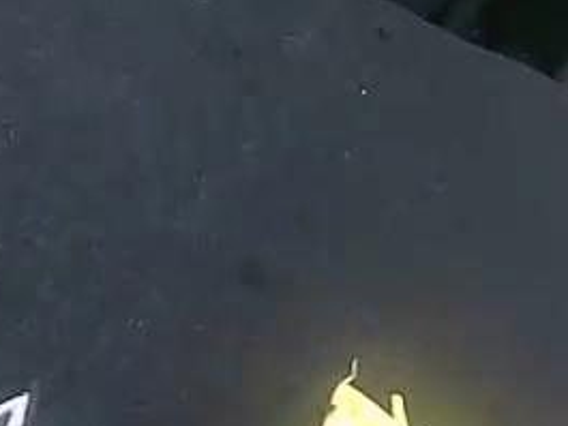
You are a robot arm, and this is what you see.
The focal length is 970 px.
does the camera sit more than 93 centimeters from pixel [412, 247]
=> No
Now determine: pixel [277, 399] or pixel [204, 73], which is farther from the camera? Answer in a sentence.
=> Of pixel [277, 399] and pixel [204, 73], the one sitting further away is pixel [204, 73].
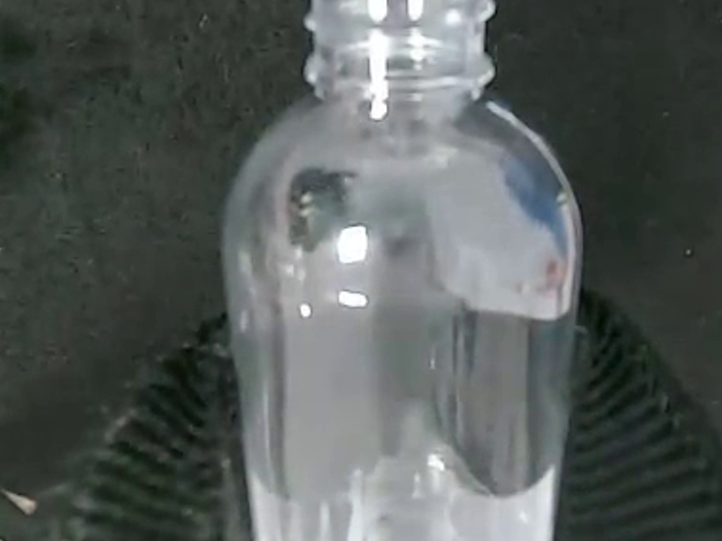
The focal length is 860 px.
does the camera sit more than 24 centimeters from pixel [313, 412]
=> No
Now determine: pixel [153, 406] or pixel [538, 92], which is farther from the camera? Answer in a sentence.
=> Of pixel [153, 406] and pixel [538, 92], the one sitting further away is pixel [538, 92].
